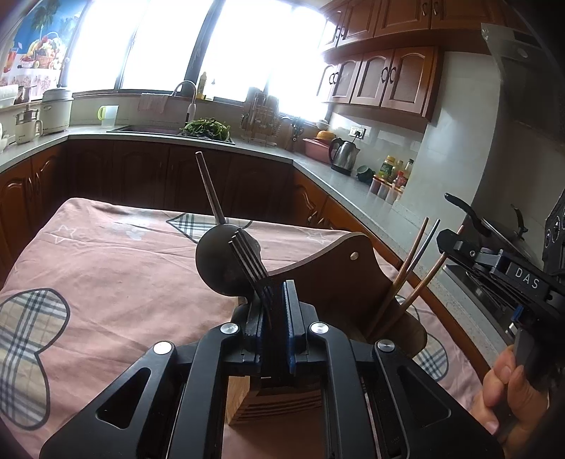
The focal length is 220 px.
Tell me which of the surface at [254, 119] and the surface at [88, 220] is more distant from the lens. The surface at [254, 119] sits farther back.
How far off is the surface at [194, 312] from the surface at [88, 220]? I get 308 mm.
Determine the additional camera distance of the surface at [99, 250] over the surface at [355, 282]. Estimated 125 mm.
